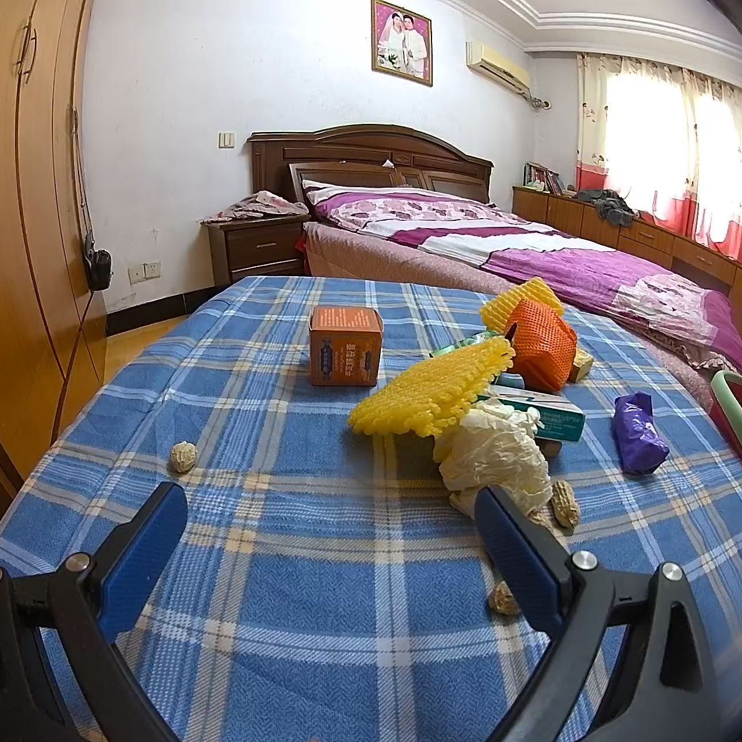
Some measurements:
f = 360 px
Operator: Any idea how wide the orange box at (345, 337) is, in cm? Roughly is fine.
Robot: 5 centimeters
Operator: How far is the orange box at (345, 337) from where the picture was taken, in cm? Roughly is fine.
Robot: About 24 centimeters.
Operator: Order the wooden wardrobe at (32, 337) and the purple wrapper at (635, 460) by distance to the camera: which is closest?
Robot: The purple wrapper sits closer.
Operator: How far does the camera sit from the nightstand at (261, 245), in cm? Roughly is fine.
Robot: The camera is 159 centimeters from the nightstand at (261, 245).
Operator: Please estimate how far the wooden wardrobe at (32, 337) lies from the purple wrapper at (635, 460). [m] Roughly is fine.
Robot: Just about 0.81 meters.
